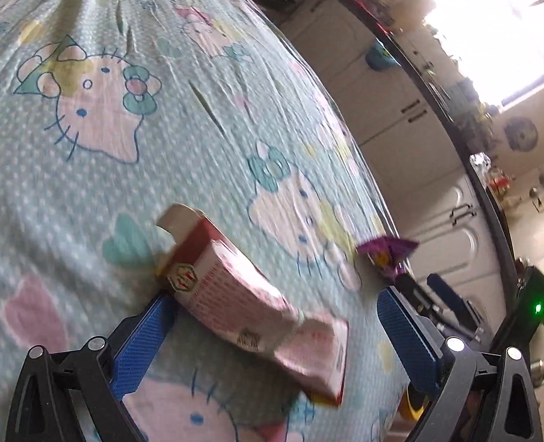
Looking at this photo, what's the depth of the tablecloth seen at column 120, row 178 in centimetres? Leave out the unit.
=> 11.0
Is the surface at column 435, row 219 at less than 250 cm from the camera? Write 1 for yes and 0 for no.
=> 1
How far away does the surface at column 263, row 56 sit from the point where this was shot in centimetres? Leave out the unit.
=> 24.3
I need the actual distance from the surface at column 292, row 242 to the tablecloth seen at column 120, row 178, not the on-screen one. Report lengths in centimetres. Leave out the unit.
=> 11.8
What's the z-distance of the surface at column 360, row 330 from the camera in centimetres? Leave out the unit.
=> 18.9
Does the gap between the lens and the surface at column 329, row 183 exceed 40 cm? Write 1 for yes and 0 for no.
=> 0
Is the surface at column 440, row 309 more than 7 cm from where the picture was taken? Write 1 for yes and 0 for no.
=> 1
Which is nearest the camera out of the surface at column 292, row 242 and the surface at column 314, row 358?
=> surface at column 314, row 358
